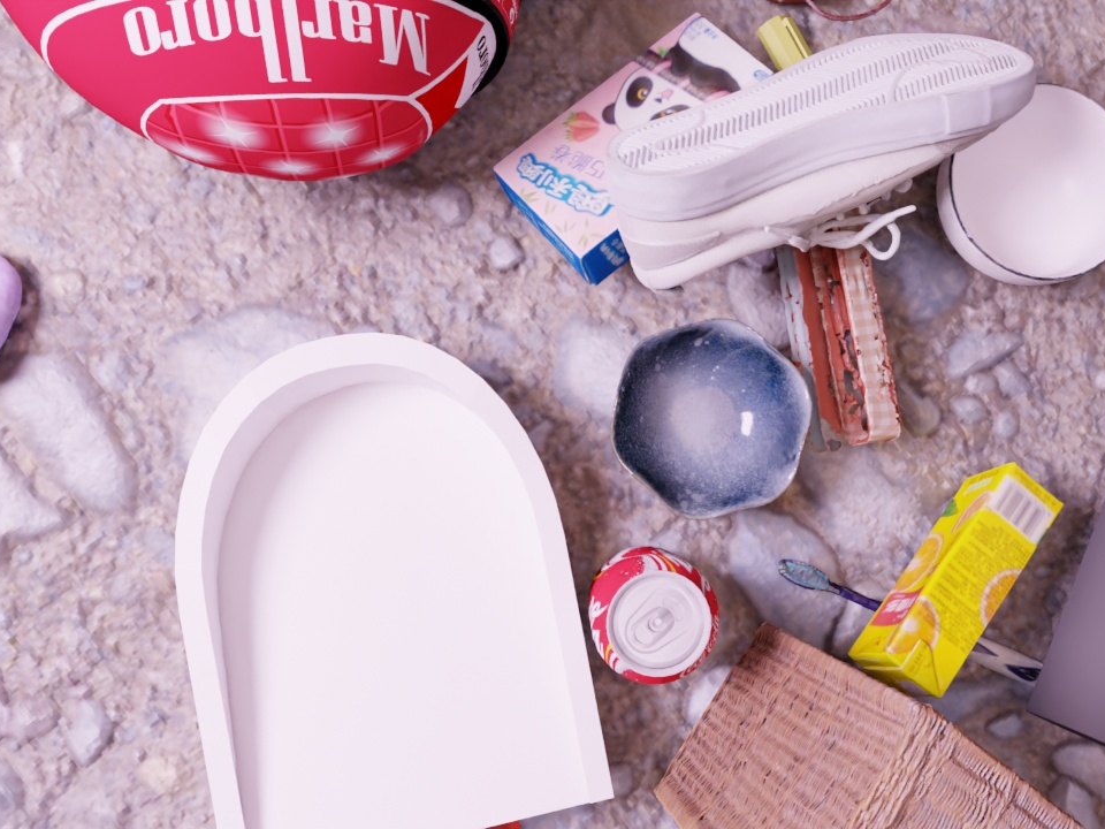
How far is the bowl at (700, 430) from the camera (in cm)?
59.2
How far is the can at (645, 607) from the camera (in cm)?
55.7
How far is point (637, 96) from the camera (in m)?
0.577
